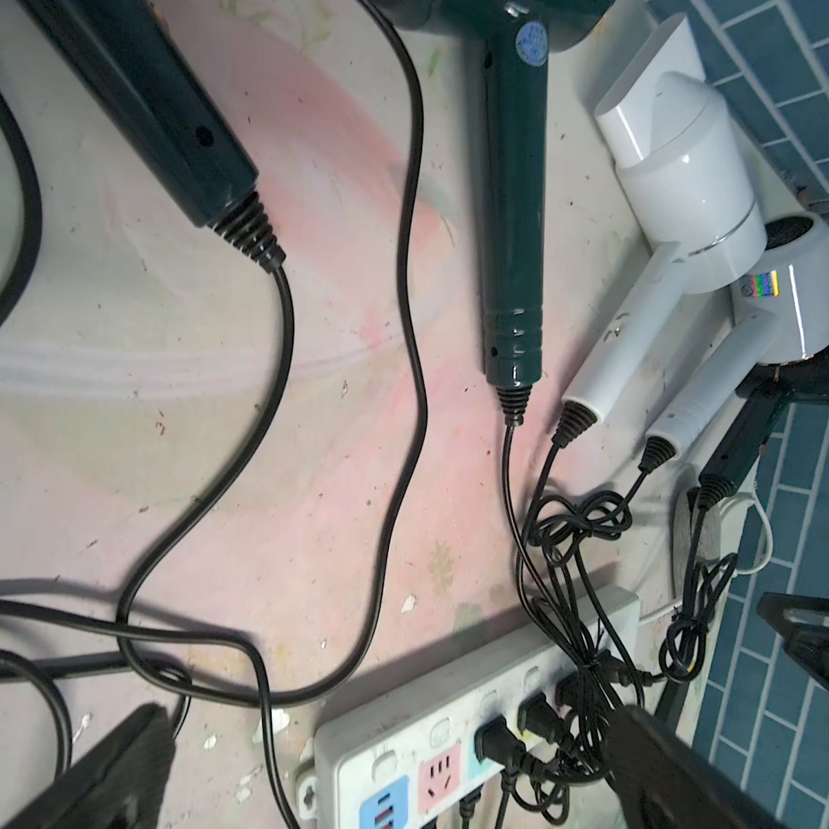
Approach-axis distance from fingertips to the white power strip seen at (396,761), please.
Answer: approximately 9.6 cm
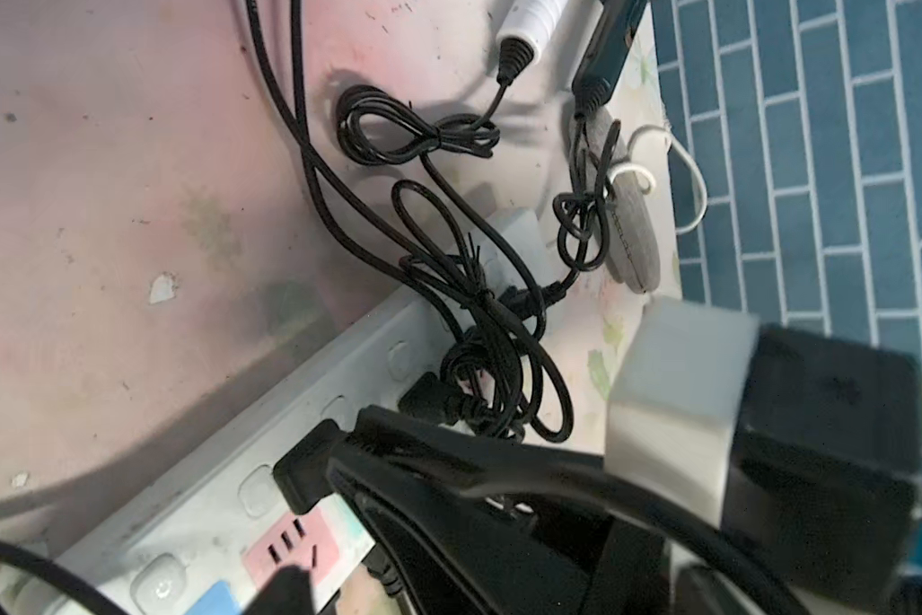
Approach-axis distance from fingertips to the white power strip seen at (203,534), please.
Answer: approximately 8.1 cm
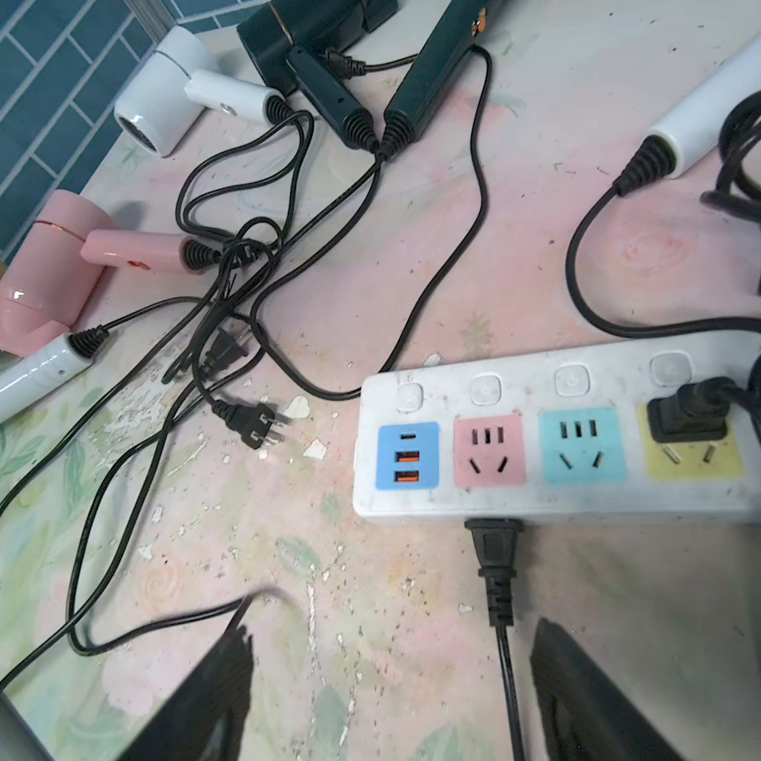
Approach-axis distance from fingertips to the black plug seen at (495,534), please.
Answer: approximately 9.1 cm
